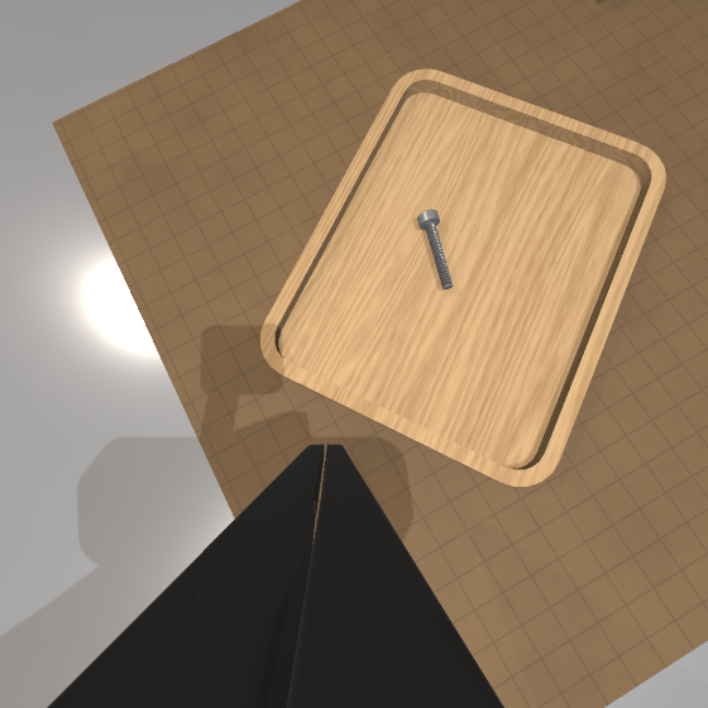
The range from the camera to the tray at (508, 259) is 8.7 inches.
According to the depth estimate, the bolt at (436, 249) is 8.5 inches from the camera.
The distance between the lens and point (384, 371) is 8.3 inches.
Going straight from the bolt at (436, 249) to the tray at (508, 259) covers 1.6 inches.
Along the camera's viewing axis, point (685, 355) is 8.2 inches out.
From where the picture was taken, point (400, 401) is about 8.2 inches away.
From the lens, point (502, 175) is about 9.1 inches away.
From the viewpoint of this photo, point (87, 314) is 9.0 inches away.
